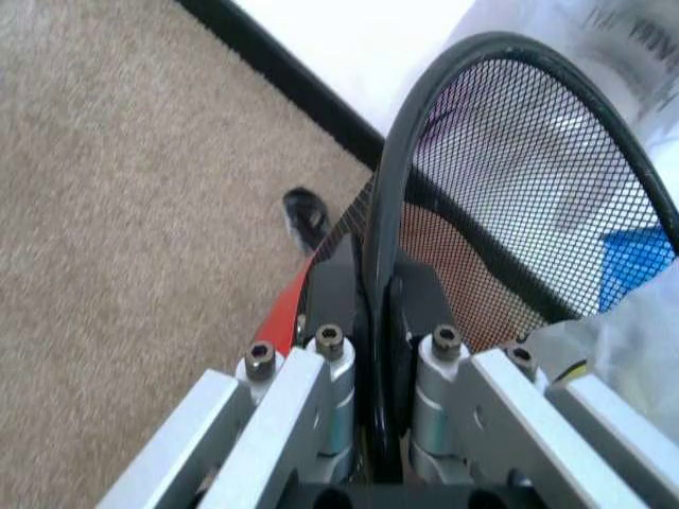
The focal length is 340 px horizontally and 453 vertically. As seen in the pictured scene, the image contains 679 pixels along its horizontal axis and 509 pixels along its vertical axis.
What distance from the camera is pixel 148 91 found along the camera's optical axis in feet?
1.291

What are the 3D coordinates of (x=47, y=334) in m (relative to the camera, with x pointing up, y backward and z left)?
(-0.049, -0.293, 0.248)

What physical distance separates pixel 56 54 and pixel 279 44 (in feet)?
0.786

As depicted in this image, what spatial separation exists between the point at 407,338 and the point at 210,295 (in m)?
0.317

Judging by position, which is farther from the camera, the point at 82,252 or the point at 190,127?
the point at 190,127

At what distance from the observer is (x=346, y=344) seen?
93 mm

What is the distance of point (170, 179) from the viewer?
0.380 metres

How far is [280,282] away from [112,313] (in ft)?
0.556

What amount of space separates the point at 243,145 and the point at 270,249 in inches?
4.26

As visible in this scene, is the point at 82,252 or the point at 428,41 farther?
the point at 428,41

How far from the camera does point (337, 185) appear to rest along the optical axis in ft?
1.618

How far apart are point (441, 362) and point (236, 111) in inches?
16.66

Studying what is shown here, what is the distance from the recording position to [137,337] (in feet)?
1.066

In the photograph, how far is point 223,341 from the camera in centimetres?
36.2

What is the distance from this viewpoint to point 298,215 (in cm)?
43.7

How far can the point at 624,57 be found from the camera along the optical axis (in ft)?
1.016

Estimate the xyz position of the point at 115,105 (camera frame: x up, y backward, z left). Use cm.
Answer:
(12.3, -37.1, 24.1)

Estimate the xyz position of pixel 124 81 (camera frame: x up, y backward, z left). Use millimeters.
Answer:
(148, -383, 238)

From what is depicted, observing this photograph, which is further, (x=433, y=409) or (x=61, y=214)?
(x=61, y=214)

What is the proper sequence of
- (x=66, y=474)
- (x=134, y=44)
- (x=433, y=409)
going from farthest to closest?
1. (x=134, y=44)
2. (x=66, y=474)
3. (x=433, y=409)

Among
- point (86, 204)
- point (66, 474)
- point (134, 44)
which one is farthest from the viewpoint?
point (134, 44)

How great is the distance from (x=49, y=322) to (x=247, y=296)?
175 mm

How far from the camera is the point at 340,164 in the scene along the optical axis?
50.5cm
